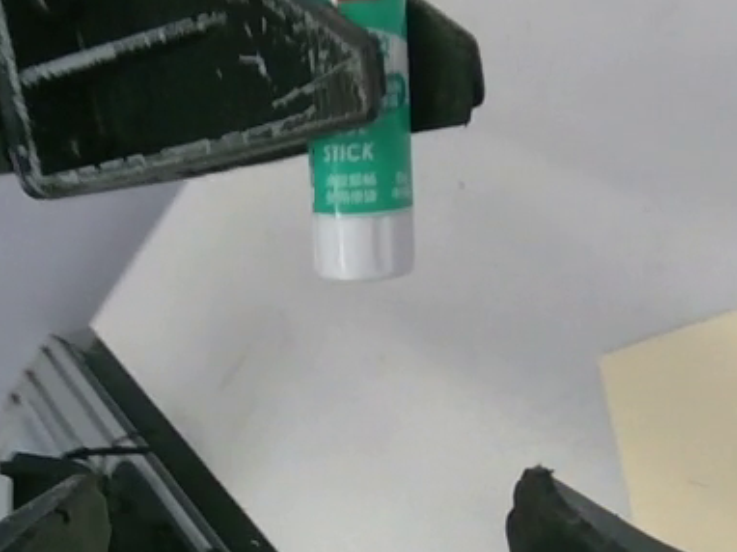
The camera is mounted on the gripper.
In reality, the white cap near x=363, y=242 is 12 millimeters wide.
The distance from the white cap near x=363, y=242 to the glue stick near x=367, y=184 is 10 millimeters.
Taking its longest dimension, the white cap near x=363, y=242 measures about 18 millimeters.
